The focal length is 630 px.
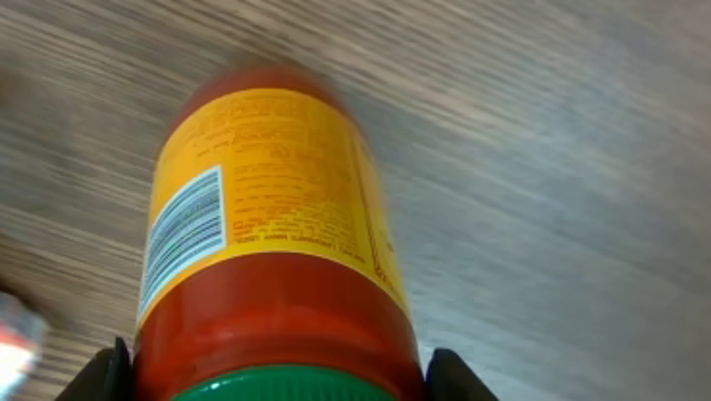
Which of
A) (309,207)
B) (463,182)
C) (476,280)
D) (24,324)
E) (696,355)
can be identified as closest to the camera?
(309,207)

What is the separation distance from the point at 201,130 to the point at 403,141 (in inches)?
4.08

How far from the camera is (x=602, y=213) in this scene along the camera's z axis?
0.255 metres

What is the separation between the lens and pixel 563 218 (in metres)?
0.253

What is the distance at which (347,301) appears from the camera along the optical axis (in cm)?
9.0

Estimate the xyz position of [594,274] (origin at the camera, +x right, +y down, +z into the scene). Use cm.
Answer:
(9.5, 2.9, 26.8)

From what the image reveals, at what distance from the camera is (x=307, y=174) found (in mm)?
115

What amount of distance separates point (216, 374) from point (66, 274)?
164 mm

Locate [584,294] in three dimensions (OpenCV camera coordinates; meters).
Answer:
(0.093, 0.038, 0.271)

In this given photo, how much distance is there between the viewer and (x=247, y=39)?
19.5 cm

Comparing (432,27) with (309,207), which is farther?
(432,27)

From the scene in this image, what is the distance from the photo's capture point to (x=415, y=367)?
0.296 feet

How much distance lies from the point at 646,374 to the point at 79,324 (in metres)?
0.244

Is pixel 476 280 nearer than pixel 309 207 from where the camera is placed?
No

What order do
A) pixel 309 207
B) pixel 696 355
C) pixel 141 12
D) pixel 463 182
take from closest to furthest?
pixel 309 207 < pixel 141 12 < pixel 463 182 < pixel 696 355

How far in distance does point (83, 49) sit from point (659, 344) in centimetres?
26.5

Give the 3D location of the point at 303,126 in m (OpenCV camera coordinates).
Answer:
(-0.011, -0.016, 0.130)

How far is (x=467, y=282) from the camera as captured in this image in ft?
0.839

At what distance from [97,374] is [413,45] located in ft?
0.521

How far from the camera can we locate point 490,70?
21.8 centimetres

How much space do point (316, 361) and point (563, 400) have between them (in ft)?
0.807

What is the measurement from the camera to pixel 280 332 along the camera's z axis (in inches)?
3.22

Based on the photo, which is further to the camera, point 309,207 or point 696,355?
point 696,355
